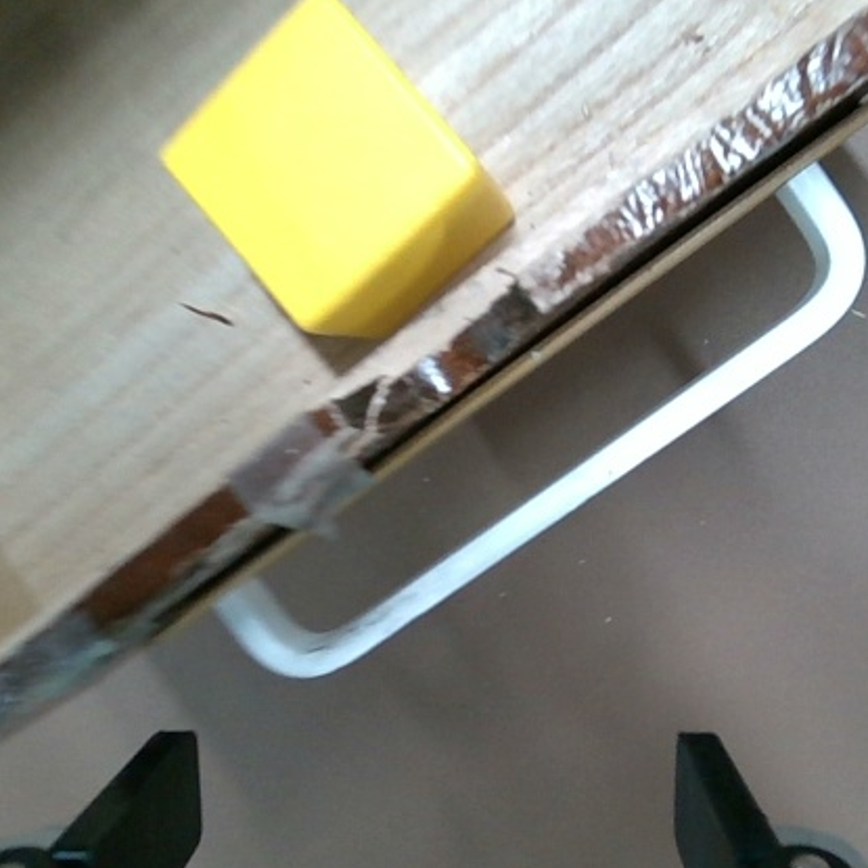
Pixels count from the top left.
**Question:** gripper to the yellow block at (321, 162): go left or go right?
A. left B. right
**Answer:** A

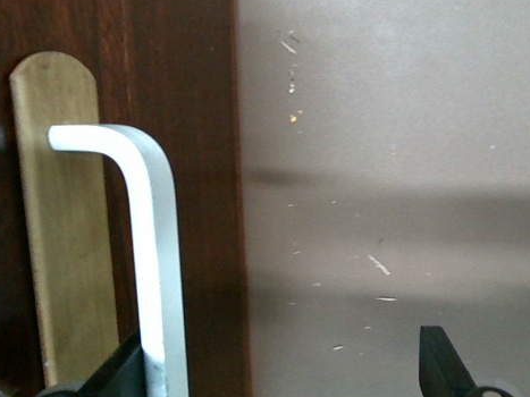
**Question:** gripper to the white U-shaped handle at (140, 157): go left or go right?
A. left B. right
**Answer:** A

